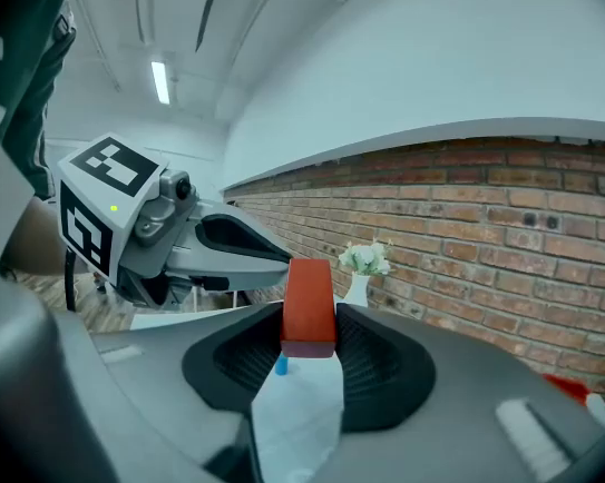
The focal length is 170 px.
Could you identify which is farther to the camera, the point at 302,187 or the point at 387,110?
the point at 302,187

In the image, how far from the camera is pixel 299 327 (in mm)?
94

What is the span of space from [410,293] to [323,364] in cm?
37.0

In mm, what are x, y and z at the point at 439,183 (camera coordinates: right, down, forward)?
(443, -182, 433)

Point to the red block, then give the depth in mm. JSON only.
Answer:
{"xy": [306, 293], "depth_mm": 105}

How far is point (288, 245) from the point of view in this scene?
1195 millimetres

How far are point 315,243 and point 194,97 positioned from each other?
3622 millimetres

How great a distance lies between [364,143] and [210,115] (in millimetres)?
4058

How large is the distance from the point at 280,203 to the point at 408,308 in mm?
1107

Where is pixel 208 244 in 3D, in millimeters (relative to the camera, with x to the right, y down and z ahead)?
(-73, 3, 125)

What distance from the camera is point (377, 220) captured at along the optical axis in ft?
2.080

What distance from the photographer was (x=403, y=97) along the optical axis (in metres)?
0.374

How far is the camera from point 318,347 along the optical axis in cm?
9.3

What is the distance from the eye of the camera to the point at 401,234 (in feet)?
1.812

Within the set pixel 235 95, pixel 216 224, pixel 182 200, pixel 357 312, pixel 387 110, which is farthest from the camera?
pixel 235 95

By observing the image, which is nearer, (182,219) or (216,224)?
(182,219)

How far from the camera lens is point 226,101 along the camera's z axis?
2448mm

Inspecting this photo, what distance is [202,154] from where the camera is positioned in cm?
320.3
